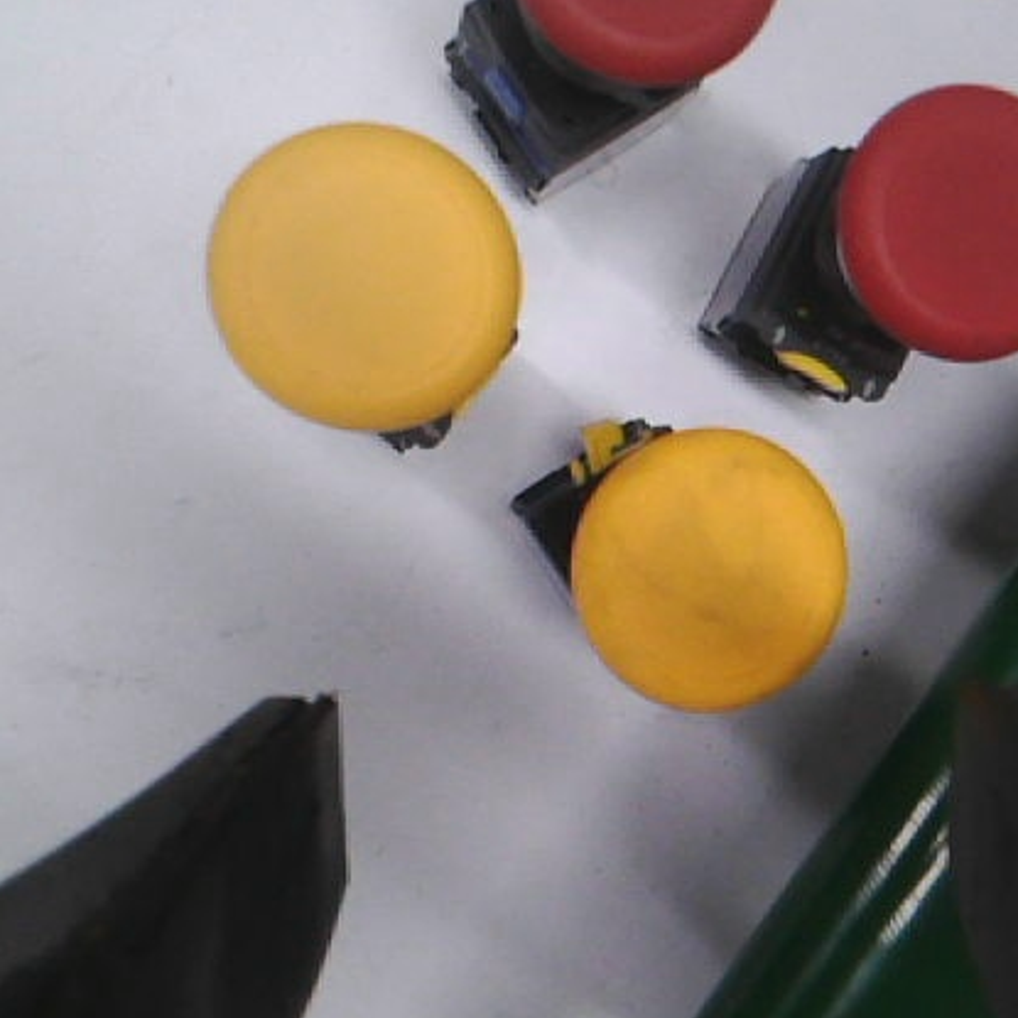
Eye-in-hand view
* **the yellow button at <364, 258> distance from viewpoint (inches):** 6
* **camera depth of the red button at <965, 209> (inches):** 7
